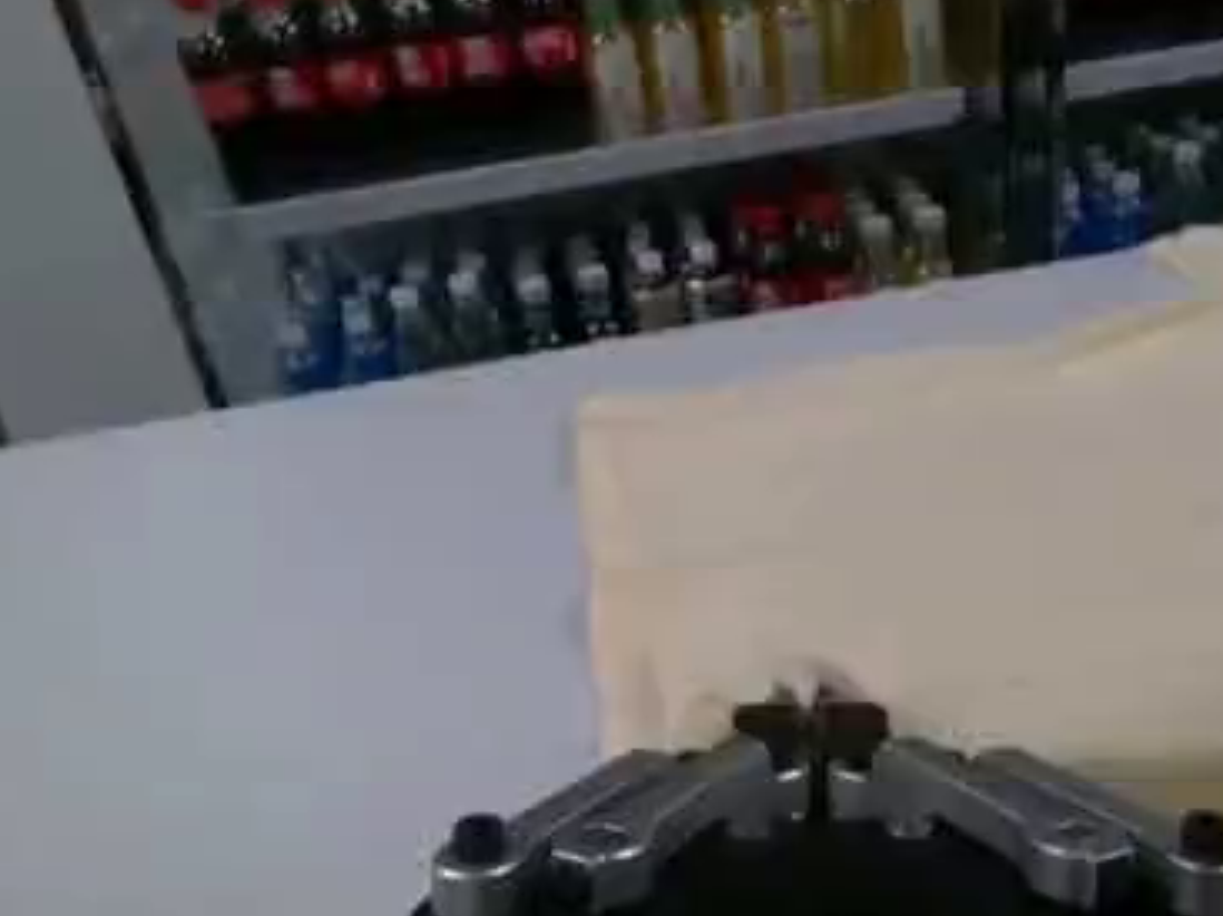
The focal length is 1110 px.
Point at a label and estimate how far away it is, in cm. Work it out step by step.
Pixel: (616, 65)
Edges: (610, 42), (625, 134)
Size in pixels = √((625 − 610)² + (134 − 42)²) = 93 px
Physical size ≈ 10.2 cm
Distance from the camera = focal length × physical size / size in pixels = 1110 × 10.2 / 93 = 121.7 cm
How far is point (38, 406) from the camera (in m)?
1.876
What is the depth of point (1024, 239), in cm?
134.6
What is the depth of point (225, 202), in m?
1.250
